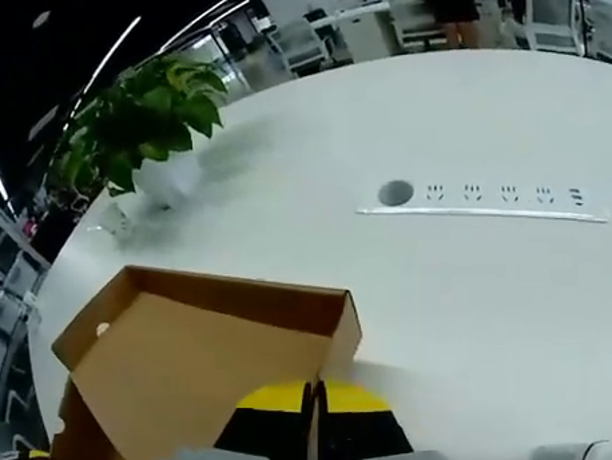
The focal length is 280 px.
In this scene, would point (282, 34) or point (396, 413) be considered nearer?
point (396, 413)

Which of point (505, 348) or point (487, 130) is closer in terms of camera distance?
point (505, 348)

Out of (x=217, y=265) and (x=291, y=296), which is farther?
(x=217, y=265)

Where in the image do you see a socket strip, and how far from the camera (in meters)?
[480,199], 0.255 meters

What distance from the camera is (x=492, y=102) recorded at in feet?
1.178

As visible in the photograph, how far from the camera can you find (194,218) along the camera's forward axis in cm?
48.2

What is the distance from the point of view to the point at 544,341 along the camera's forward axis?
0.144 m

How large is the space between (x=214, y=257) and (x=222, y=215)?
89mm

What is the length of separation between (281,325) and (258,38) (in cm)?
581.0

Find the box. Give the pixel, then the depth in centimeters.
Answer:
(179,387), 16.6 centimeters

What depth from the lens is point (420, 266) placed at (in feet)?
0.784

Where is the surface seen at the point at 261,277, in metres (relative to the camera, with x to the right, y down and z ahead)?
(-0.051, 0.053, 0.314)

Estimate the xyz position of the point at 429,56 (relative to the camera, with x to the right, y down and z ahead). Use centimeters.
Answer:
(31.7, -46.0, 59.0)

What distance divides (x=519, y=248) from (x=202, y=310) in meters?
0.293

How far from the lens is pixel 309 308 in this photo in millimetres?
162

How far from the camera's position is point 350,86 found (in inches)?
24.03

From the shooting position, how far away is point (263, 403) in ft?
0.265

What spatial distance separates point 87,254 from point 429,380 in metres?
0.968

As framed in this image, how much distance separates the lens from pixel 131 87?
0.391 meters
